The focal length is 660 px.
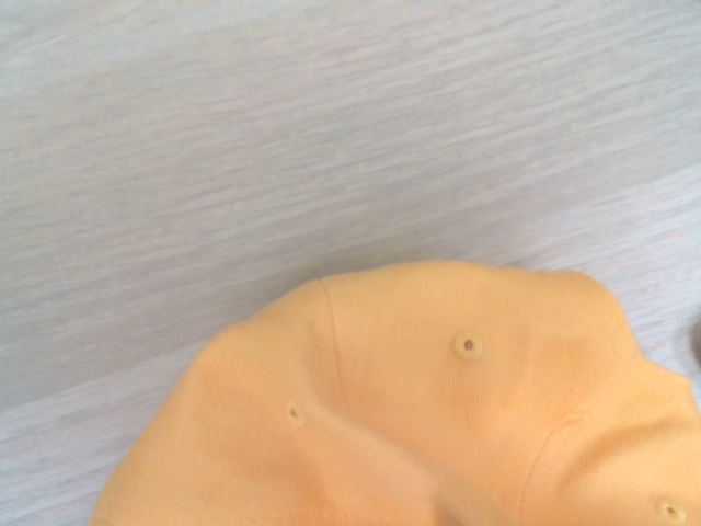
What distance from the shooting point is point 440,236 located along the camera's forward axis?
0.24m

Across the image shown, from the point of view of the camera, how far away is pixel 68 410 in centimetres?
23.6

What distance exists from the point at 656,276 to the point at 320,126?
0.13 metres

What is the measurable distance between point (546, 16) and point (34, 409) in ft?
0.75

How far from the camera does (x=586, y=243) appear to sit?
0.24 metres

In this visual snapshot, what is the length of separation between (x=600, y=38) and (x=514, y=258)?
0.277 ft

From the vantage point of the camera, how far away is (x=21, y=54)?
23.2cm

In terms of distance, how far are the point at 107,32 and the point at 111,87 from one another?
0.74 inches

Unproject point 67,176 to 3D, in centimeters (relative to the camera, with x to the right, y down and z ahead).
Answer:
(-10.0, -2.8, 23.4)

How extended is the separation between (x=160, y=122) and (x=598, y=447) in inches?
6.97

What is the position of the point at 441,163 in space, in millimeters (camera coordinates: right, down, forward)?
(32, -34, 240)

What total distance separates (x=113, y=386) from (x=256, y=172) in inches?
3.59

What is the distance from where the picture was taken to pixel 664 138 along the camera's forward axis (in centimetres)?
24.3

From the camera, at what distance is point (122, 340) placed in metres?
0.24

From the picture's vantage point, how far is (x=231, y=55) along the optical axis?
235 mm

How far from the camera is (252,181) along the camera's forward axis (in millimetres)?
237

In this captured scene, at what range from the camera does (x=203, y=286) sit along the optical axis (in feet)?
0.78

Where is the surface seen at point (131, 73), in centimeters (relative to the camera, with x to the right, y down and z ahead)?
(-7.7, -6.4, 23.4)
